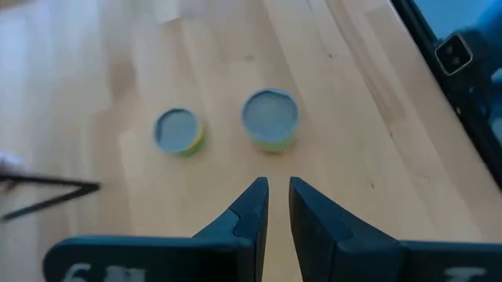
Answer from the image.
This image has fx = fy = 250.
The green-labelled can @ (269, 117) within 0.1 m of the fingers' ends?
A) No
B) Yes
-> A)
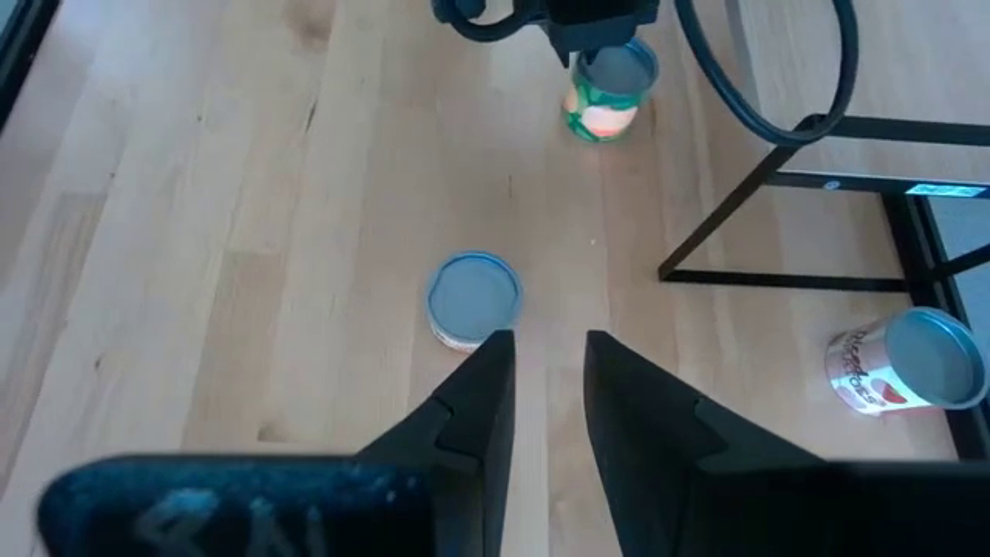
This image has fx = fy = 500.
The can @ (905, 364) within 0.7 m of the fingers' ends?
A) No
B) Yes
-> B)
